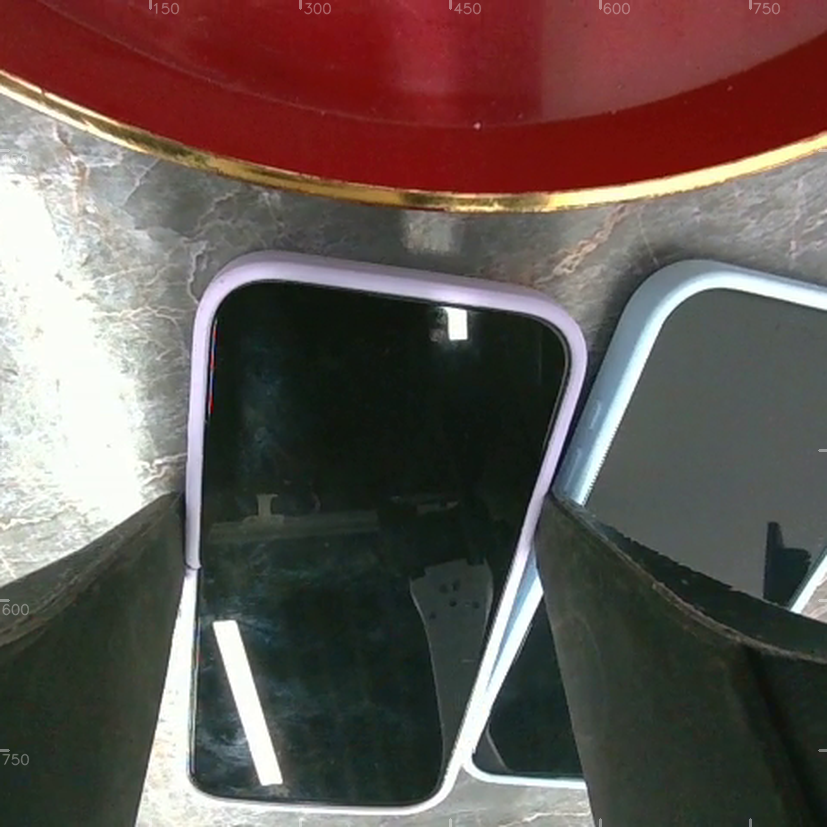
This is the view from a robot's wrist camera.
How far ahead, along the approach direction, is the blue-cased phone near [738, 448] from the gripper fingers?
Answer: 0.9 centimetres.
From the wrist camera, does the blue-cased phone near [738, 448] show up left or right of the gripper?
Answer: Right.
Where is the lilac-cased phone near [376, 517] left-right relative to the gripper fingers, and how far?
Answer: Right by 0.3 centimetres.
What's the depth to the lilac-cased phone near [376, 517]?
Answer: 14.4 centimetres.
